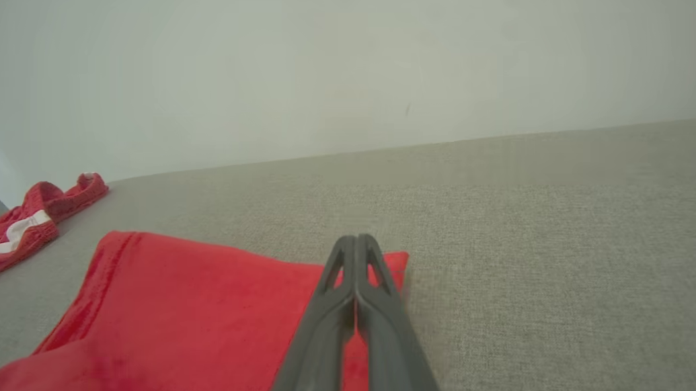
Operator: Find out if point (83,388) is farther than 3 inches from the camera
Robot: yep
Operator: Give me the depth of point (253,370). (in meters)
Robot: 0.145 meters
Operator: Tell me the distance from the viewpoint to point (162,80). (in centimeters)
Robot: 64.1 centimeters
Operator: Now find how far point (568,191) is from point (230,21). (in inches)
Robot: 20.9 inches
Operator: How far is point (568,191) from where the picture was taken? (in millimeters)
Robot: 232 millimeters
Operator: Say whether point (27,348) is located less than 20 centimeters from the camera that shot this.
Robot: nope
